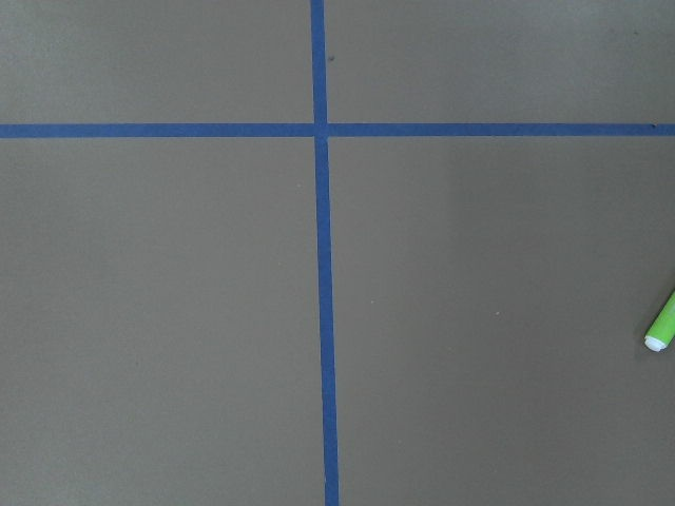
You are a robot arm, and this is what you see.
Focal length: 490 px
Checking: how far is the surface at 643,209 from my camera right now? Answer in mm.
390
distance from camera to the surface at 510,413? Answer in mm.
372
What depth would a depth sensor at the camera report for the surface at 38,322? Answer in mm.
346
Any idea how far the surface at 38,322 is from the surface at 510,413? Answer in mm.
352
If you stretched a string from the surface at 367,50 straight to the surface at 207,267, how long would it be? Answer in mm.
206
